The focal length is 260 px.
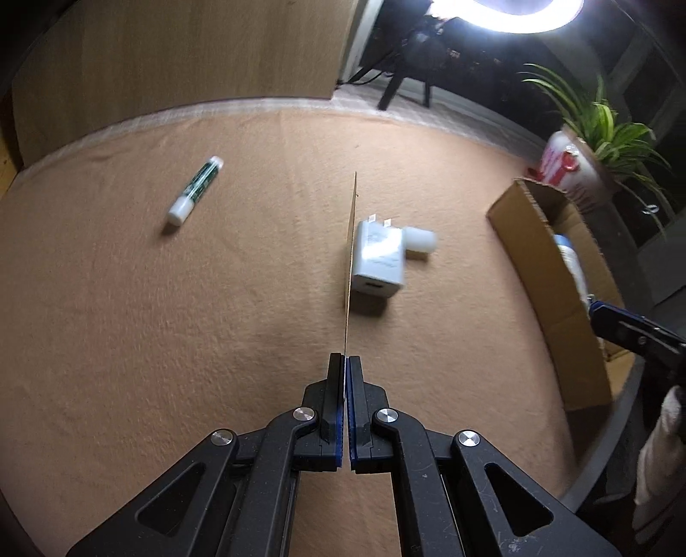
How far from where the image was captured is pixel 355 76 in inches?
14.35

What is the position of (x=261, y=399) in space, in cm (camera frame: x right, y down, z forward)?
(-4.8, 6.2, 14.0)

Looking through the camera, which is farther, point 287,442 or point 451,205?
point 451,205

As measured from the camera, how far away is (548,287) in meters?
0.21

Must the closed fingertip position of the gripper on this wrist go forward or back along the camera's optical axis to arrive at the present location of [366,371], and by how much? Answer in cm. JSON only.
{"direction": "forward", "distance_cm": 3.3}

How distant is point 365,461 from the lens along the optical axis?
0.06 meters

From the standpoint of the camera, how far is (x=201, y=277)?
16.1 cm

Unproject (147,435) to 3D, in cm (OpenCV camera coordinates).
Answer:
(-11.8, 8.6, 10.9)

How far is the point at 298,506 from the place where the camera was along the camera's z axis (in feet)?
0.38

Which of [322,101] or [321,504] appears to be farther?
[322,101]

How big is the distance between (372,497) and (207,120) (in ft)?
1.29

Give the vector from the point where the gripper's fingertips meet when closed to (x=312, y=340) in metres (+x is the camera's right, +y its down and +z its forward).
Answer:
(-0.020, -0.005, 0.033)

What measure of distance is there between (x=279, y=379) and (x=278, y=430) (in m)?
0.08

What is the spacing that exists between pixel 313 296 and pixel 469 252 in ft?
0.53

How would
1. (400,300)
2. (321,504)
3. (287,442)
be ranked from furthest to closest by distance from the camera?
(400,300) > (321,504) > (287,442)

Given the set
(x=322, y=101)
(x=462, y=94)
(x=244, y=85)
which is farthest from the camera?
(x=462, y=94)

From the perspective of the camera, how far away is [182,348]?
139mm

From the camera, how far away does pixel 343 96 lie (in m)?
0.34

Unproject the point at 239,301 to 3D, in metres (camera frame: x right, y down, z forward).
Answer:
(-0.068, 0.006, 0.161)

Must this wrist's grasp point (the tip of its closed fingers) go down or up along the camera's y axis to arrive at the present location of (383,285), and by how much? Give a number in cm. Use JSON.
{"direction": "up", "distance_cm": 3.9}

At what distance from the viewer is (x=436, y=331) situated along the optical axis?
189 mm

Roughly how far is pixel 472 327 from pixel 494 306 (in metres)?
0.04

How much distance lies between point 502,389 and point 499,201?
0.20 metres

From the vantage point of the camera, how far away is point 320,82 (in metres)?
0.29

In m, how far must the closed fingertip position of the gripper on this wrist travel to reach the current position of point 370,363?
0.04

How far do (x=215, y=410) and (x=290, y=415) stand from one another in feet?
0.27

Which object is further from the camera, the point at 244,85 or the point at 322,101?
the point at 322,101
